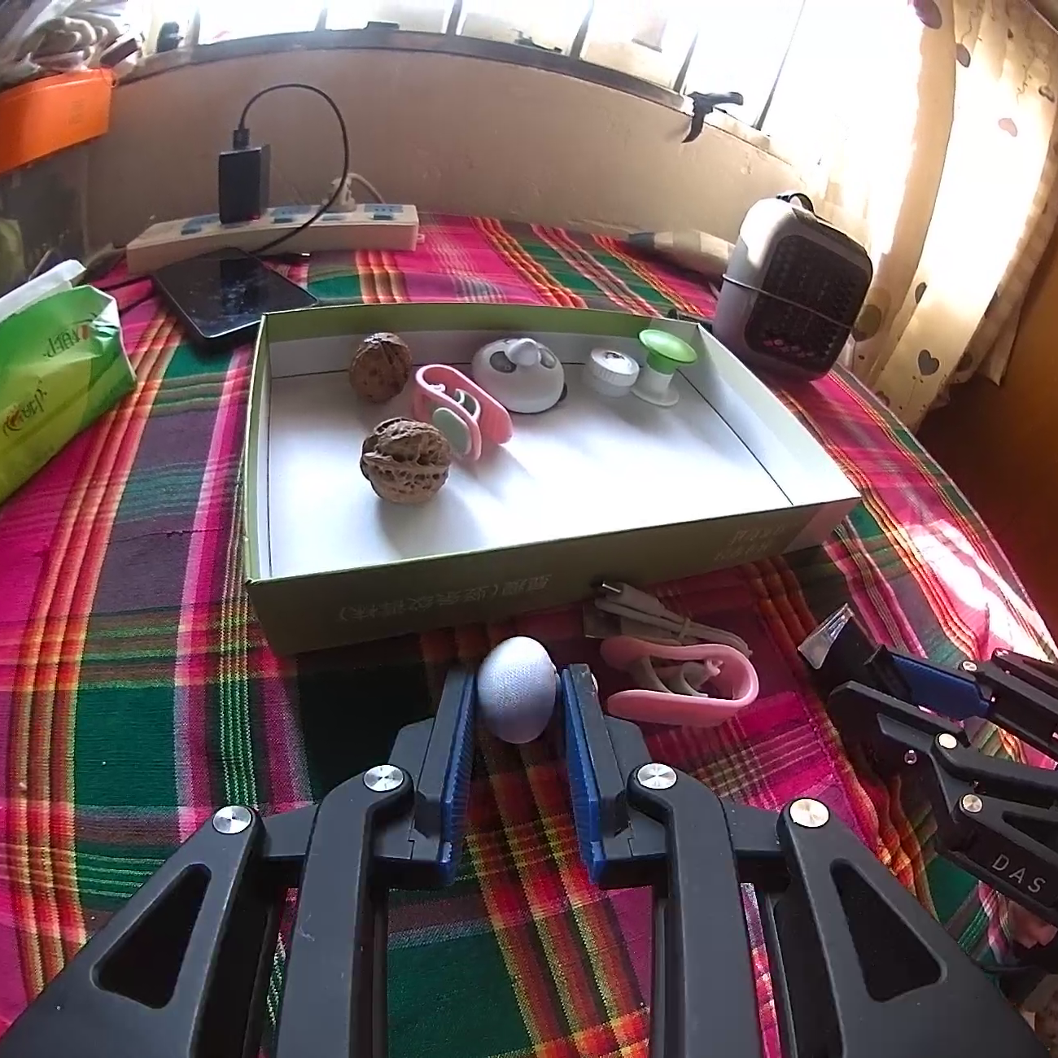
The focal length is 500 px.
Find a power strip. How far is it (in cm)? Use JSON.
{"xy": [374, 225], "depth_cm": 32.0}
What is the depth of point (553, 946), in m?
0.10
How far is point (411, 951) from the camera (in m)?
0.09
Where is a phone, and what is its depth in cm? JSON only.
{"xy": [220, 295], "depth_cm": 23.6}
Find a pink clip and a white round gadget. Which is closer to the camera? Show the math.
Pink clip: pixel (727, 674), depth ≈ 14.2 cm
White round gadget: pixel (518, 674), depth ≈ 11.3 cm
Depths: 11.3 < 14.2
Closer: white round gadget
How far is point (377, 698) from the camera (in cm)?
13.0
